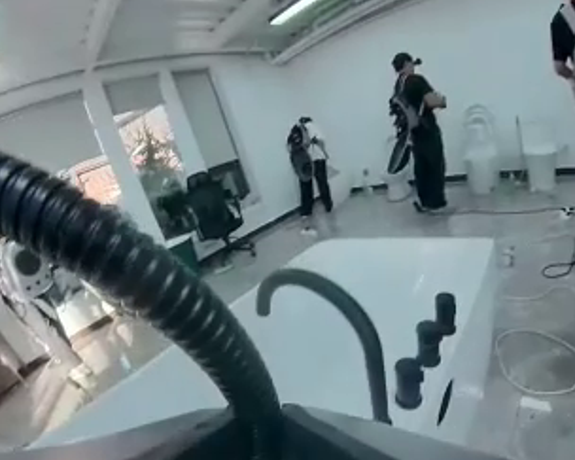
- Compute the norm of the vector from the point at [322, 118] to the point at [348, 67]. Use meters.
- Roughly 0.94 m.
- Where along the depth axis is the tap, counting from the camera? Use meters. (Use "can't see it" if it's out of view.)
- 0.30 m, roughly.
